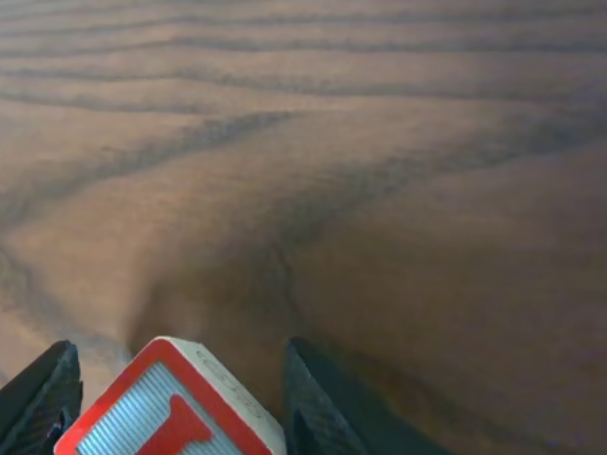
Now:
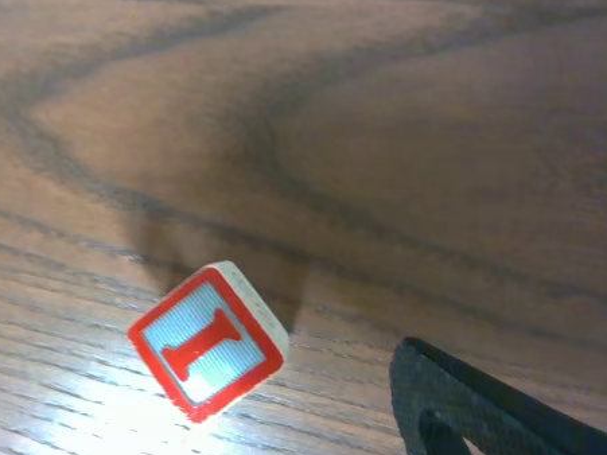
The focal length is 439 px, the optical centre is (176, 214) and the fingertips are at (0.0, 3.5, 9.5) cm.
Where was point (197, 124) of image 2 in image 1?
[192, 255]
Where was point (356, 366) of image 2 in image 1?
out of view
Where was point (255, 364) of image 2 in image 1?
out of view
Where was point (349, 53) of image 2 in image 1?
[382, 166]
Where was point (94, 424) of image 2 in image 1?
out of view
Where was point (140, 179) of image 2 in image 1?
[122, 323]
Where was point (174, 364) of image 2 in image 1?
out of view
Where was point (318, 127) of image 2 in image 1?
[347, 259]
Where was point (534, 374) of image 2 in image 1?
out of view
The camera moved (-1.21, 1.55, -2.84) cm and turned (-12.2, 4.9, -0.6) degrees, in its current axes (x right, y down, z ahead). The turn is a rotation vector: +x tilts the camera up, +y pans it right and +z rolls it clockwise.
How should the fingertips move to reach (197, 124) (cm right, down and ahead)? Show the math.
Match in image 1: (192, 255)
Lens distortion: small
Corrected for the turn = (192, 255) rotated by (12.2, -4.9, 0.6) degrees = (154, 161)
Disparity in x = 154 - 197 = -43 px
Pixels from centre = 154 - 176 = -22 px
Depth = (focal length * move right - pixels from centre * move ahead) / disparity = (439 * (-1.21) - (-22) * (-2.84)) / (-43) = (-531.19 - 62.48) / (-43) = -593.67 / (-43) = 13.8 cm
Right of the camera = (x - centre x) * depth / focal length = (197 - 176) * 13.8 / 439 = 0.7 cm
Down from the camera = (y - centre y) * depth / focal length = (124 - 214) * 13.8 / 439 = -2.8 cm
From the fingertips = (right, down, depth) - fingertips = (0.7, -2.8, 13.8) - (0.0, 3.5, 9.5) = (0.7, -6.3, 4.3) cm
Between the fingers? no
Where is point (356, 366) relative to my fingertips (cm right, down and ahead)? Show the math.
Match in image 1: out of view, so can't triangulate
Estimated depth ~ 12.4 cm
Right of the camera = (x - centre x) * depth / focal length = (356 - 176) * 12.4 / 439 = 5.1 cm
Down from the camera = (y - centre y) * depth / focal length = (366 - 214) * 12.4 / 439 = 4.3 cm
From the fingertips = (right, down, depth) - fingertips = (5.1, 4.3, 12.4) - (0.0, 3.5, 9.5) = (5.1, 0.8, 2.9) cm
Between the fingers? no
